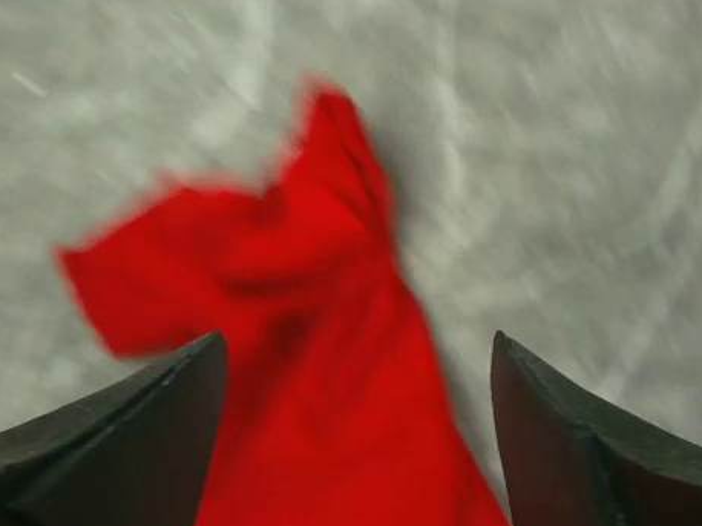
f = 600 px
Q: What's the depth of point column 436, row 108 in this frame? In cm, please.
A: Measured from the camera, point column 436, row 108 is 32.7 cm away.
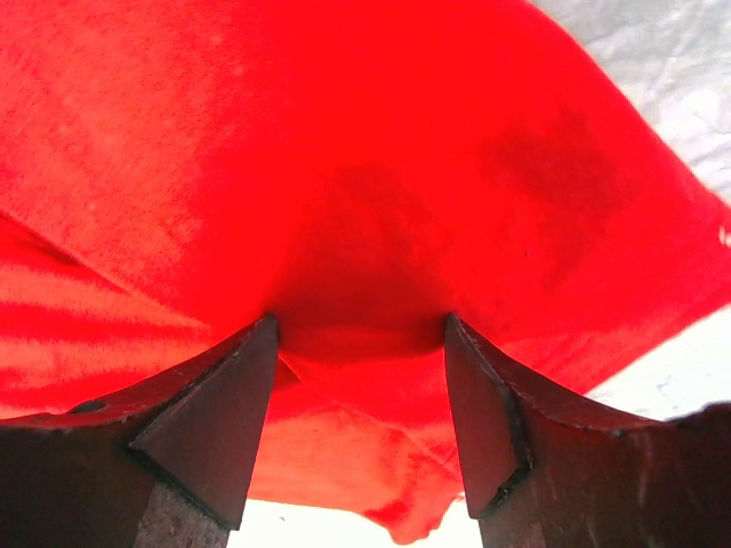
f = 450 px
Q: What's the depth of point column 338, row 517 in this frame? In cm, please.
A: Measured from the camera, point column 338, row 517 is 22.2 cm away.
